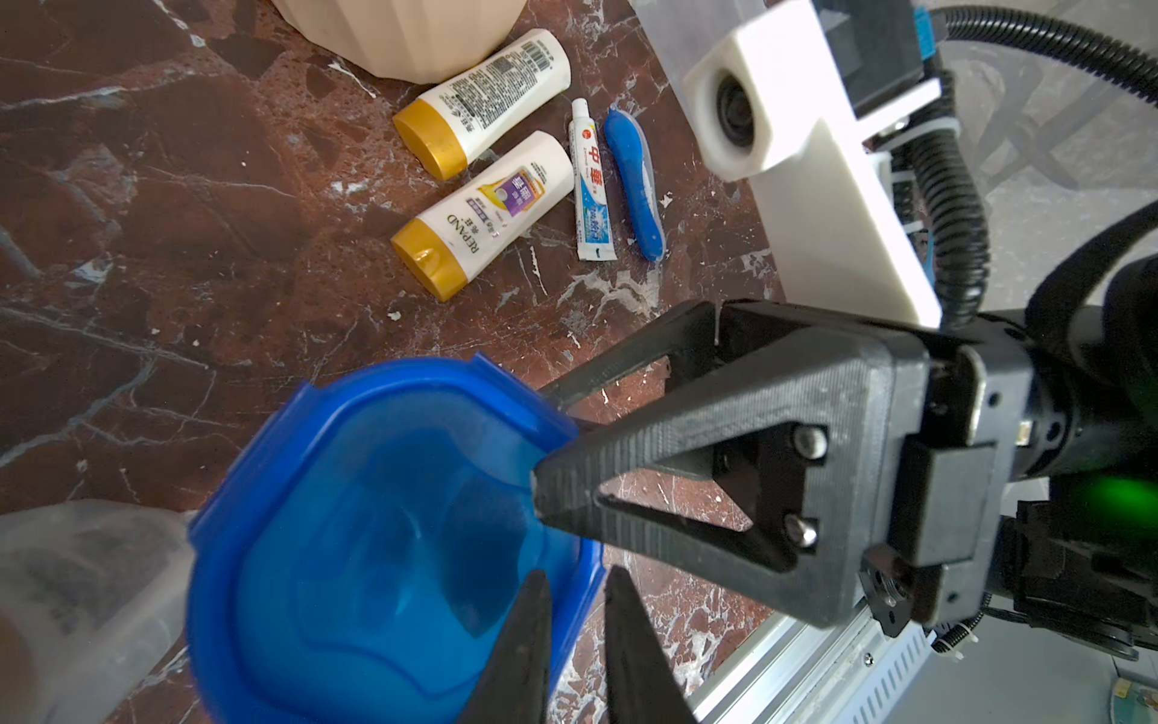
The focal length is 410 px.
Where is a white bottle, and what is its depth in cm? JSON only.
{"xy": [452, 239], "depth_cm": 22.4}
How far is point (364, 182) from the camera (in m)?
0.232
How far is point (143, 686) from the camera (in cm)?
17.1
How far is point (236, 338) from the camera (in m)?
0.199
